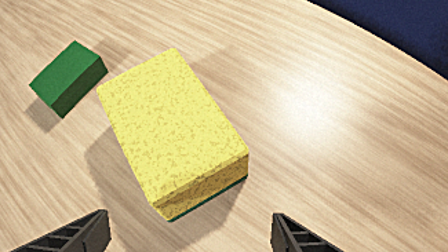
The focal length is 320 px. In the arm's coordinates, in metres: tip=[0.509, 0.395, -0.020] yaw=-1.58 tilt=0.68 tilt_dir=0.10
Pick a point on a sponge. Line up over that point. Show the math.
Sponge: pixel (174, 135)
Spot straight below the gripper: (204, 245)
Offset right in the picture ≈ -0.012 m
Offset up in the picture ≈ 0.052 m
Picture right, in the arm's axes = (cos(yaw), sin(yaw)) = (cos(-1.58), sin(-1.58)) = (-0.009, -1.000)
Picture up, in the arm's axes = (-sin(yaw), cos(yaw)) = (1.000, -0.009)
Move = offset right × picture right + offset up × picture up = -0.012 × (-0.009, -1.000) + 0.052 × (1.000, -0.009) = (0.052, 0.012) m
Goal = tip + move = (0.509, 0.395) + (0.052, 0.012) = (0.561, 0.407) m
Length of the move = √(0.052² + 0.012²) = 0.053 m
Already lined up (within 0.02 m)? 0.053 ≥ 0.02, so no
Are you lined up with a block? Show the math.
Block: pixel (69, 77)
Spot straight below the gripper: (204, 245)
Offset right in the picture ≈ -0.102 m
Offset up in the picture ≈ 0.113 m
Picture right, in the arm's axes = (cos(yaw), sin(yaw)) = (cos(-1.58), sin(-1.58)) = (-0.009, -1.000)
Picture up, in the arm's axes = (-sin(yaw), cos(yaw)) = (1.000, -0.009)
Move = offset right × picture right + offset up × picture up = -0.102 × (-0.009, -1.000) + 0.113 × (1.000, -0.009) = (0.114, 0.101) m
Goal = tip + move = (0.509, 0.395) + (0.114, 0.101) = (0.623, 0.496) m
Length of the move = √(0.114² + 0.101²) = 0.152 m
Lined up (within 0.02 m)? 0.152 ≥ 0.02, so no
